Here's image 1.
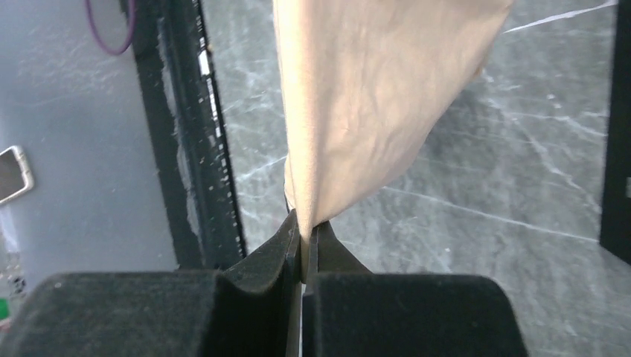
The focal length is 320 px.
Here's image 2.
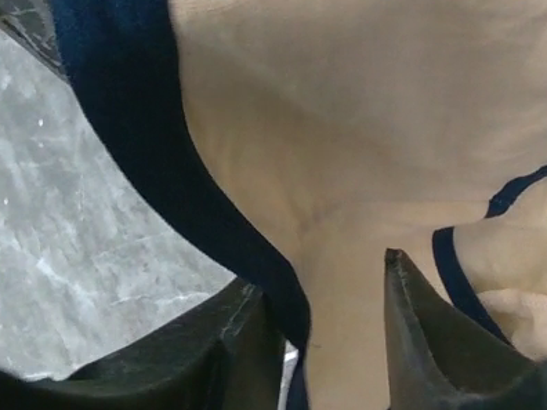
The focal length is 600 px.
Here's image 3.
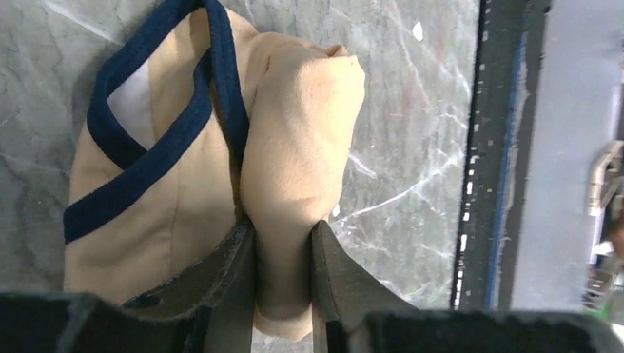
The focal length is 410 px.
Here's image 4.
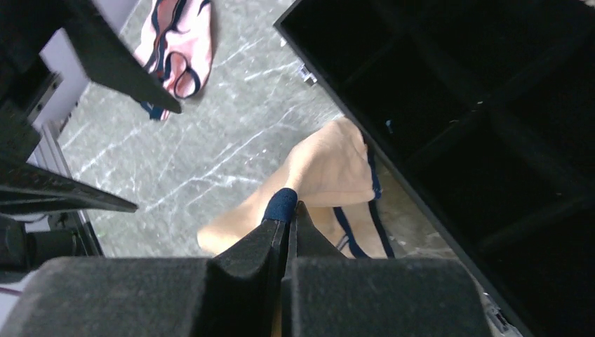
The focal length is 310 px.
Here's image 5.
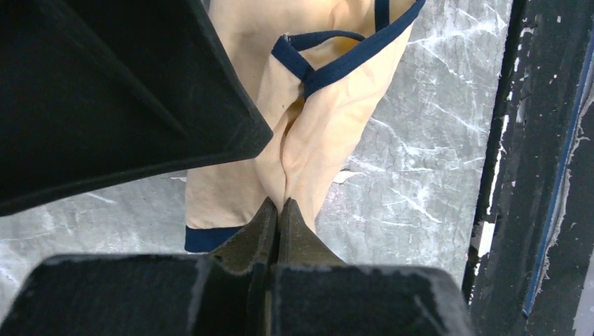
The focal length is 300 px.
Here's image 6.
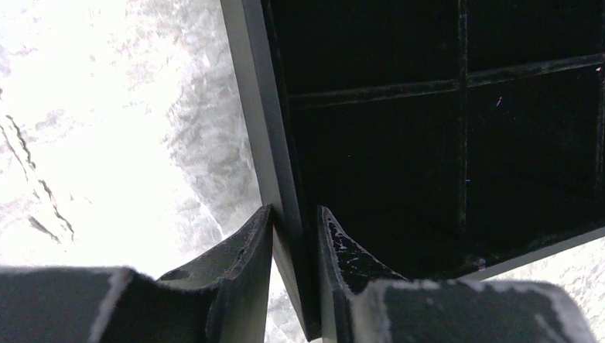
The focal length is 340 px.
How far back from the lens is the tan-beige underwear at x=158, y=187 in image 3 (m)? The tan-beige underwear at x=158, y=187 in image 3 sits 0.112 m from the camera.
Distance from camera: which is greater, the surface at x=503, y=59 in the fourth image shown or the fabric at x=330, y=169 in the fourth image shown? Between the surface at x=503, y=59 in the fourth image shown and the fabric at x=330, y=169 in the fourth image shown, the object deeper in the scene is the surface at x=503, y=59 in the fourth image shown.
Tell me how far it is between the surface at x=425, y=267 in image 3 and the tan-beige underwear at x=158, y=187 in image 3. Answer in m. The surface at x=425, y=267 in image 3 and the tan-beige underwear at x=158, y=187 in image 3 are 0.202 m apart.
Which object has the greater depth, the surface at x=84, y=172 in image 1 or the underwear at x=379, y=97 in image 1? Of the surface at x=84, y=172 in image 1 and the underwear at x=379, y=97 in image 1, the camera is farther from the surface at x=84, y=172 in image 1.
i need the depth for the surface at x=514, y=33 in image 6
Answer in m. The surface at x=514, y=33 in image 6 lies at roughly 0.199 m from the camera.
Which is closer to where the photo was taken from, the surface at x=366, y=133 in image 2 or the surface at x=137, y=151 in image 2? When the surface at x=366, y=133 in image 2 and the surface at x=137, y=151 in image 2 are compared by distance to the camera, the closer is the surface at x=137, y=151 in image 2.
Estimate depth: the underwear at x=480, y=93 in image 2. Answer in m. The camera is separated from the underwear at x=480, y=93 in image 2 by 0.114 m.
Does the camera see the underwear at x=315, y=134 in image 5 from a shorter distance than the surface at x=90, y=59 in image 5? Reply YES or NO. NO
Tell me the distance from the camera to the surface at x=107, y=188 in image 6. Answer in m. The range from the camera to the surface at x=107, y=188 in image 6 is 0.165 m.
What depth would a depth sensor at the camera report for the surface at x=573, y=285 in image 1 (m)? Seen from the camera, the surface at x=573, y=285 in image 1 lies at a depth of 0.313 m.
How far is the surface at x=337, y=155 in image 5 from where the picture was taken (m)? The distance from the camera to the surface at x=337, y=155 in image 5 is 0.146 m.
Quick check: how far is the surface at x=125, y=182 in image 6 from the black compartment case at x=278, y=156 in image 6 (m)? The real-world distance between the surface at x=125, y=182 in image 6 and the black compartment case at x=278, y=156 in image 6 is approximately 0.097 m.
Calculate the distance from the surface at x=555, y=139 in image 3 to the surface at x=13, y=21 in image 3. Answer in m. The surface at x=13, y=21 in image 3 lies at a distance from the surface at x=555, y=139 in image 3 of about 0.463 m.
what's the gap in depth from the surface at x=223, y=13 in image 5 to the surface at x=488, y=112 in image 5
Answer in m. With the surface at x=223, y=13 in image 5 set to zero depth, the surface at x=488, y=112 in image 5 sits at 0.059 m.
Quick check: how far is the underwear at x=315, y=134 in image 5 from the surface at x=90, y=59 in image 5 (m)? The surface at x=90, y=59 in image 5 lies at a distance from the underwear at x=315, y=134 in image 5 of about 0.085 m.
